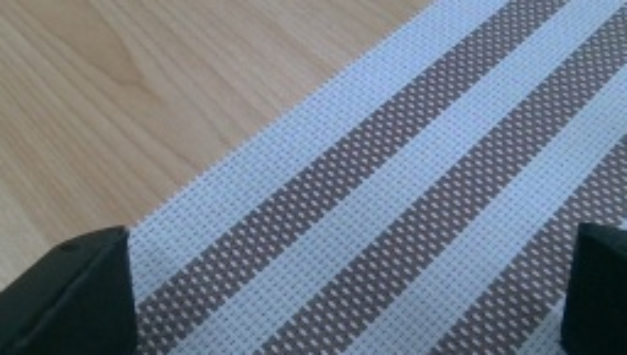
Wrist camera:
farther one between the point at (x=349, y=150) and the point at (x=123, y=20):
point at (x=123, y=20)
Distance (the point at (x=349, y=150), the point at (x=469, y=3)) (cm):
6.0
range to the point at (x=121, y=84) (cm):
13.3
distance from camera to the point at (x=216, y=28) (cm):
14.4
d(the point at (x=121, y=84), the point at (x=123, y=20)) (cm):
2.3
depth to the point at (x=60, y=37) (cm):
14.2
lens-to-point at (x=466, y=104) distance (cm):
13.1
